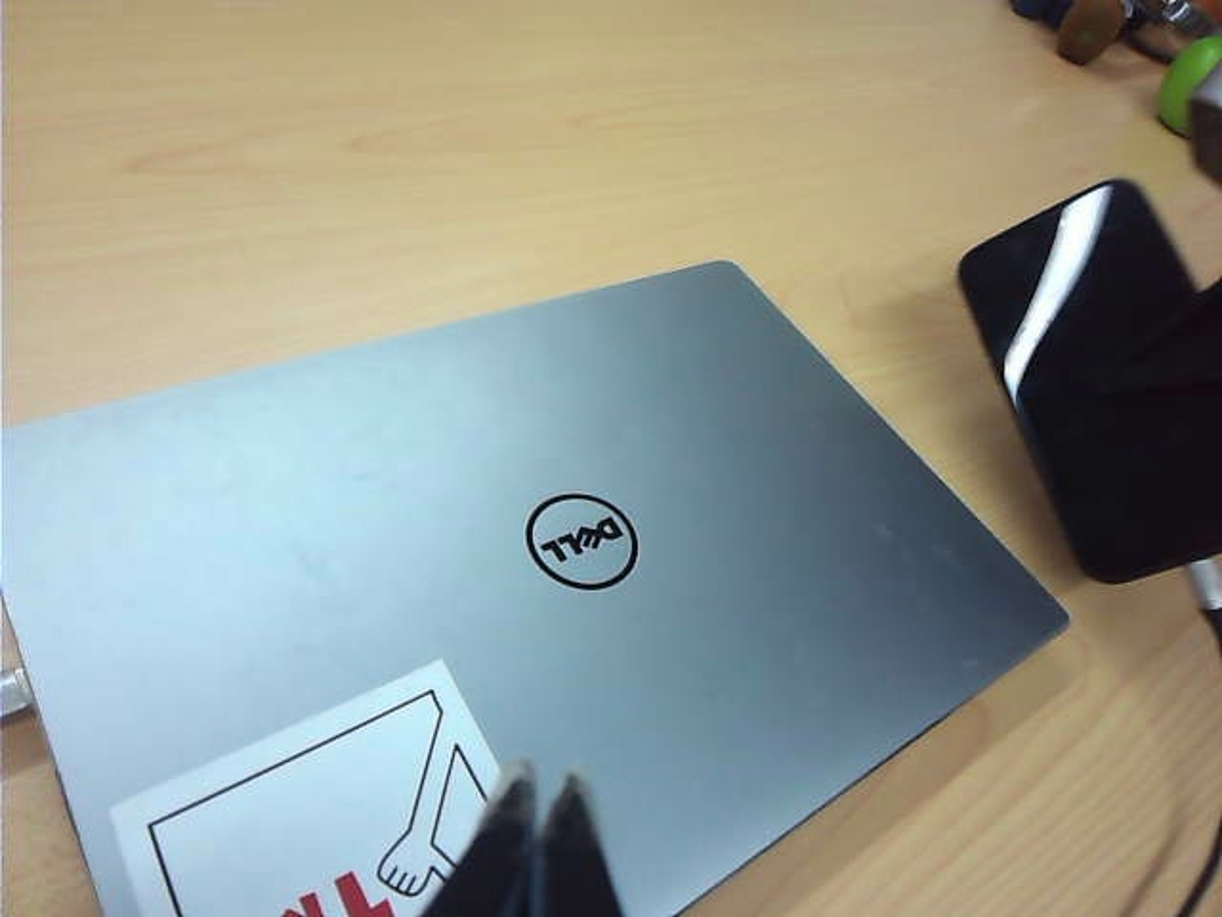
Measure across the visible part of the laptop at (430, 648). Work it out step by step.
Actual size ≈ 32.5 cm
Edges: (50, 737), (976, 521)
Apparent size = √((976 - 50)² + (737 - 521)²) = 951 px
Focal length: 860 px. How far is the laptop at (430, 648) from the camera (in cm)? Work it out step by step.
Distance = focal length × actual size / apparent size = 860 × 32.5 / 951 = 29.4 cm
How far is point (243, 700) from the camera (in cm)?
24.1
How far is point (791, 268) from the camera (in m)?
0.483
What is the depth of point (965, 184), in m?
0.601
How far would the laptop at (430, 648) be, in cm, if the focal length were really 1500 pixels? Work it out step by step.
Distance = focal length × actual size / apparent size = 1500 × 32.5 / 951 = 51.3 cm
